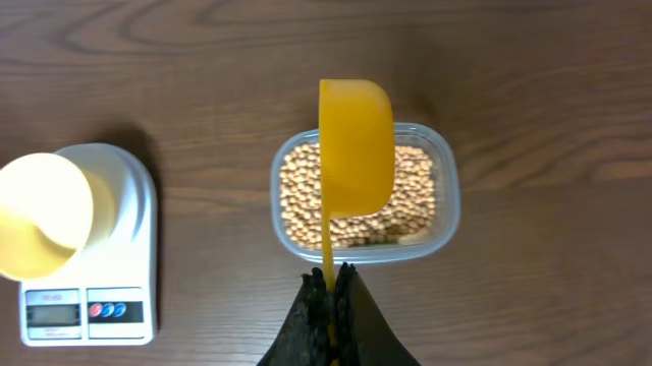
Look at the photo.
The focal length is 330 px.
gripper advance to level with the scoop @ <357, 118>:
3.6 cm
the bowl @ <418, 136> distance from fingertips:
22.8 cm
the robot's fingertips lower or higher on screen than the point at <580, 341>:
Higher
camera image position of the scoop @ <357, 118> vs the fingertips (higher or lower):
Higher
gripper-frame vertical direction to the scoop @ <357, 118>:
Up
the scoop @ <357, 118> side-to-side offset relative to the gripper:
Right 1.1 cm
